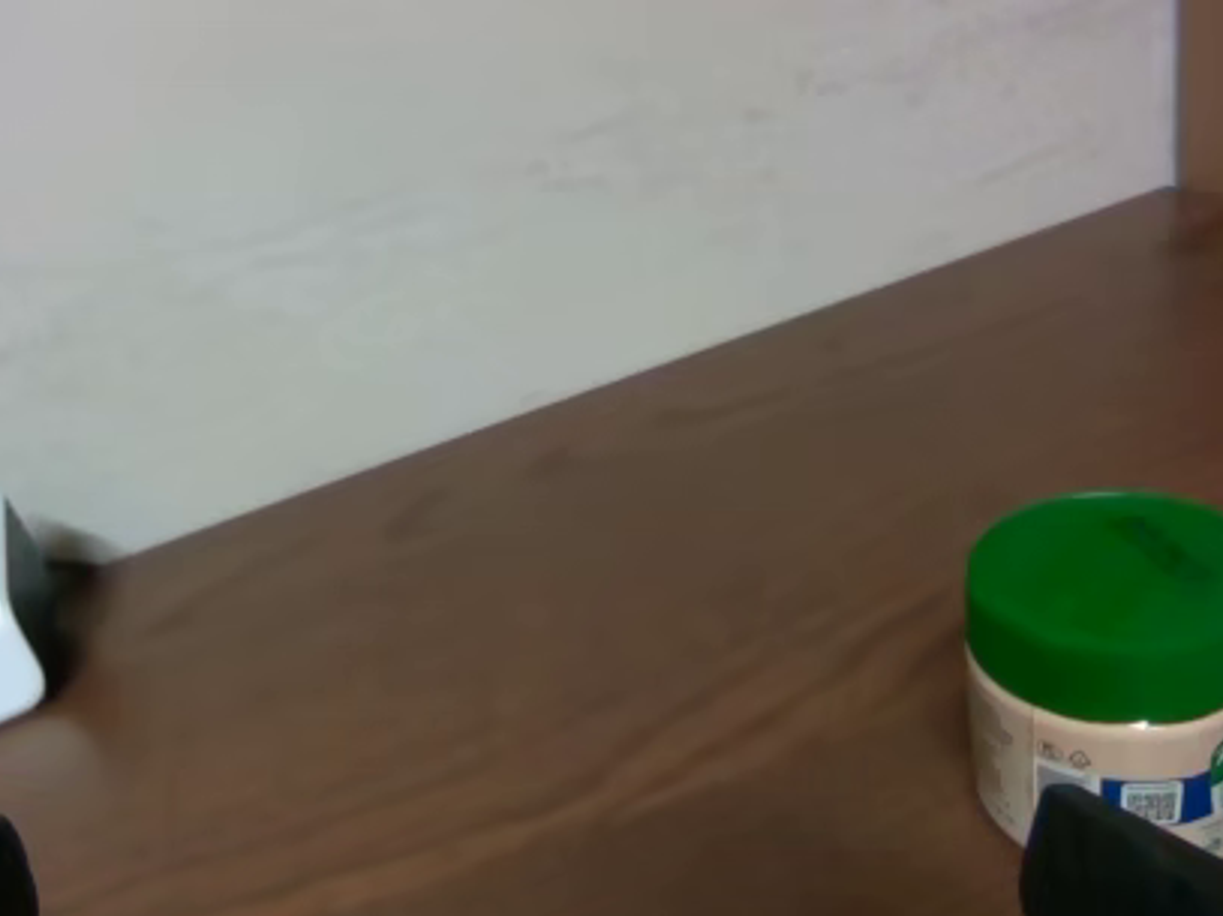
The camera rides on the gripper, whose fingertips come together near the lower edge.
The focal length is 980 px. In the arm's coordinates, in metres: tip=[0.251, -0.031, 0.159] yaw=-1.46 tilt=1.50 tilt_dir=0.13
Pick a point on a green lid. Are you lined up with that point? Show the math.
Green lid: at (1116, 575)
Spot straight below the gripper: below the image
Gap right in the image ≈ 0.126 m
Gap up in the image ≈ 0.134 m
Image right, in the arm's axes = (cos(yaw), sin(yaw)) = (cos(-1.46), sin(-1.46)) = (0.111, -0.994)
Image up, in the arm's axes = (-sin(yaw), cos(yaw)) = (0.994, 0.111)
Move = gap right · image right + gap up · image up = 0.126 · (0.111, -0.994) + 0.134 · (0.994, 0.111) = (0.147, -0.110) m
Goal = tip + move = (0.251, -0.031) + (0.147, -0.110) = (0.398, -0.141) m
Distance to move = √(0.147² + (-0.110)²) = 0.184 m
Lined up (within 0.02 m)? 0.184 ≥ 0.02, so no
